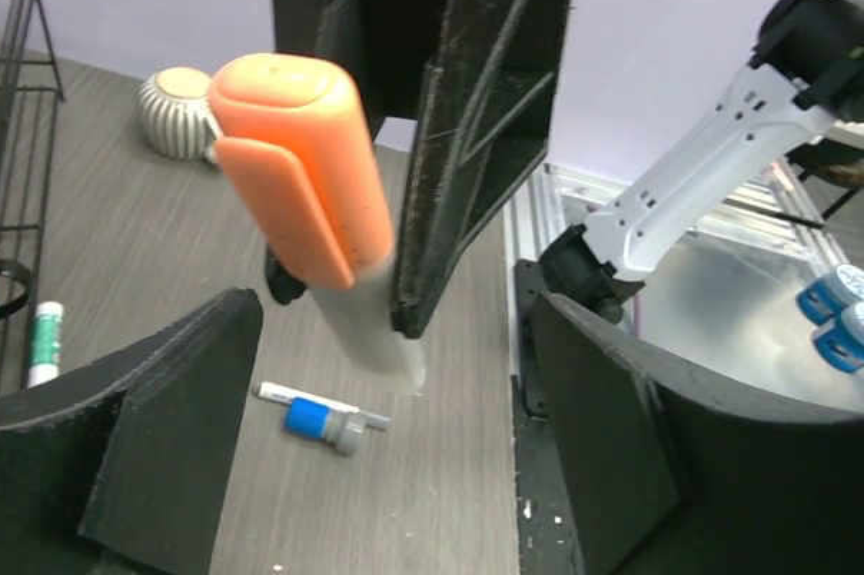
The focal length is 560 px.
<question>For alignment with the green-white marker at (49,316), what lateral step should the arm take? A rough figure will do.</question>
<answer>Left 29 cm</answer>
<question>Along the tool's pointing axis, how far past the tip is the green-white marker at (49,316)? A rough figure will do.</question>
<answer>16 cm</answer>
